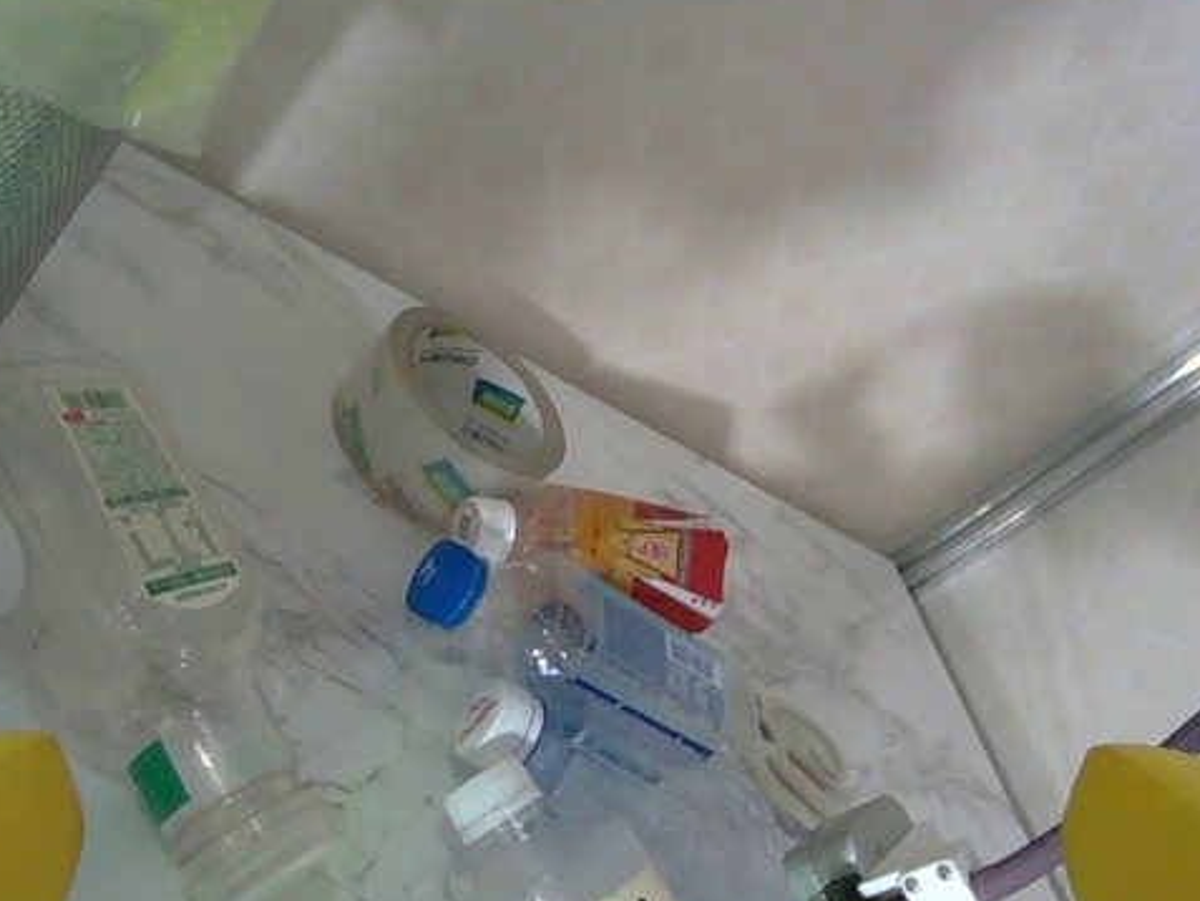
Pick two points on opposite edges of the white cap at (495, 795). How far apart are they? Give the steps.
Real size ≈ 2.9 cm
Edges: (451, 825), (526, 775)
Size in the image = √((526 − 451)² + (825 − 775)²) = 90 px
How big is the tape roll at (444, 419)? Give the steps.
Real size ≈ 9.2 cm
Edges: (366, 355), (522, 490)
Size in the image = √((522 − 366)² + (490 − 355)²) = 206 px
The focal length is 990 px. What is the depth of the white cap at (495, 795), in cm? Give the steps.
Depth = focal length × real size ÷ size in the image = 990 × 2.9 ÷ 90 = 31.9 cm
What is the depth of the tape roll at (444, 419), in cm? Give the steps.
Depth = focal length × real size ÷ size in the image = 990 × 9.2 ÷ 206 = 44.2 cm
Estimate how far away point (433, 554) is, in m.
0.388
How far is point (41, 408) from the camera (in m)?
0.269
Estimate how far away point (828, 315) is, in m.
0.651
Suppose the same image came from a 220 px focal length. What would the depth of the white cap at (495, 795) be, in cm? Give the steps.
Depth = focal length × real size ÷ size in the image = 220 × 2.9 ÷ 90 = 7.1 cm
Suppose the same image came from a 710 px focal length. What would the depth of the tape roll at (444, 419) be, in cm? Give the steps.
Depth = focal length × real size ÷ size in the image = 710 × 9.2 ÷ 206 = 31.7 cm
